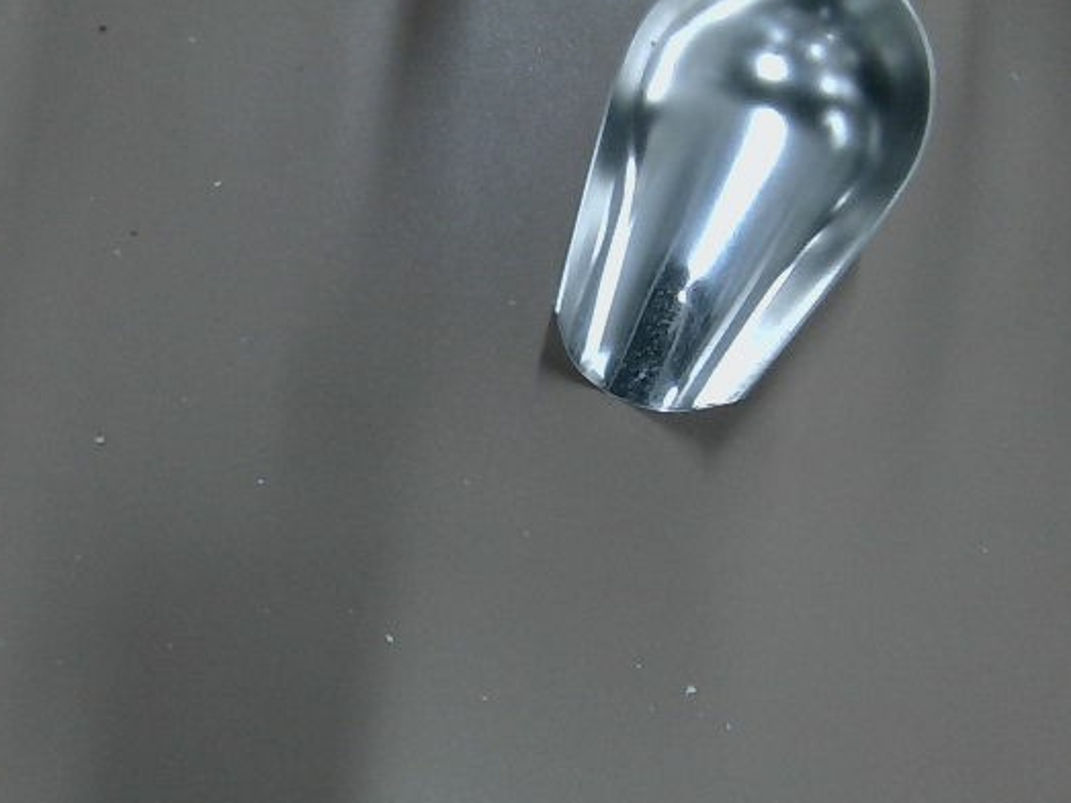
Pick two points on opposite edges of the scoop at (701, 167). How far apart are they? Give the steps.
Actual size ~ 9.3 cm
Edge pixels: (599, 134), (876, 226)
Apparent size = sqrt((876 - 599)**2 + (226 - 134)**2) = 292 px
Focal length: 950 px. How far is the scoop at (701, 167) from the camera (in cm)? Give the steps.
Depth = focal length * actual size / apparent size = 950 * 9.3 / 292 = 30.3 cm
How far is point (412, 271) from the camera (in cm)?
32.7
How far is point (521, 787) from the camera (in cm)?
31.7
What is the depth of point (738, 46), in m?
0.303
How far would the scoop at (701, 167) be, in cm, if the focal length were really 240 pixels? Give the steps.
Depth = focal length * actual size / apparent size = 240 * 9.3 / 292 = 7.6 cm
